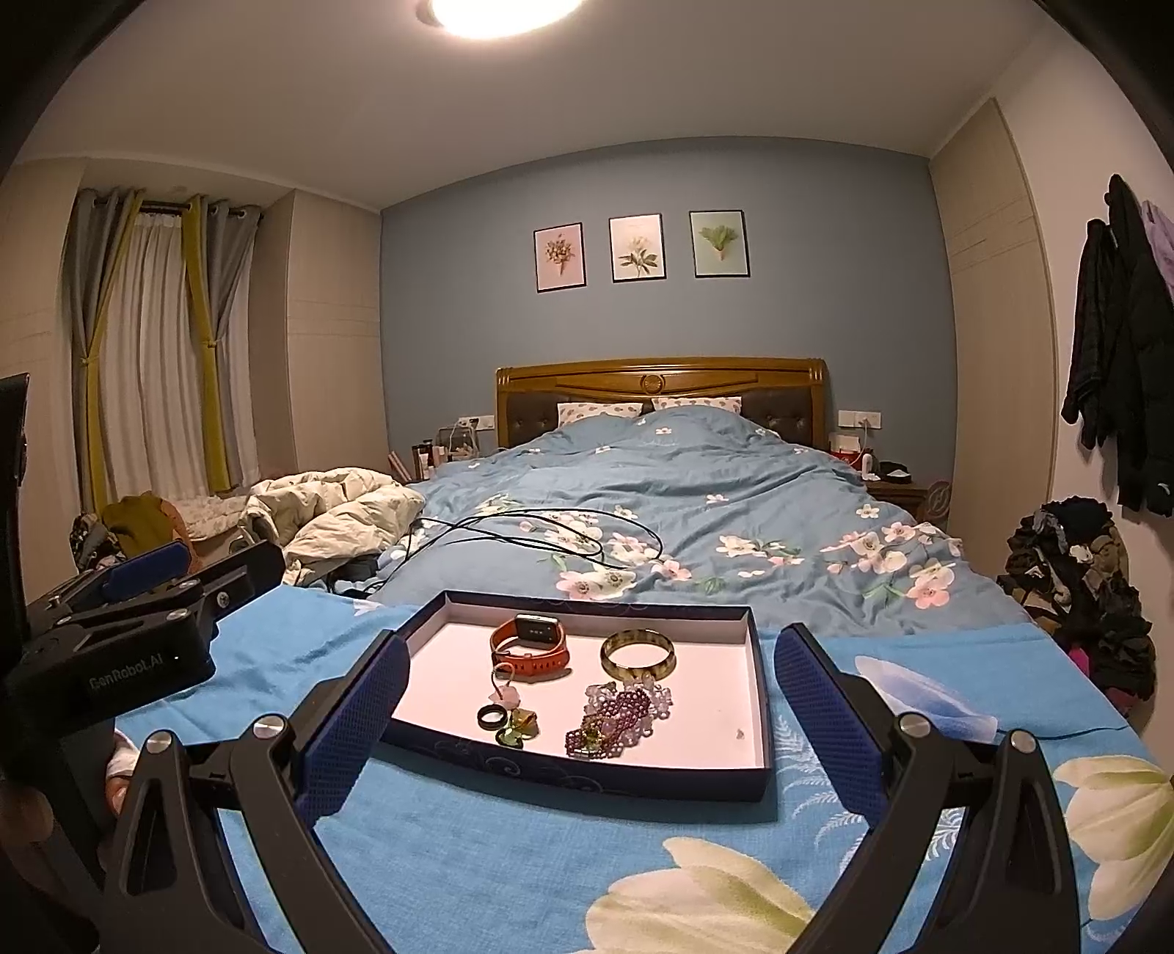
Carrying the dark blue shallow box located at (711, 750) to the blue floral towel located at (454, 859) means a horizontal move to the left in the frame.
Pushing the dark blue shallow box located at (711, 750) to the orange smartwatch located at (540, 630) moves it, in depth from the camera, farther
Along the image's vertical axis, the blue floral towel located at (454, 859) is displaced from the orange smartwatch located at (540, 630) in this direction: down.
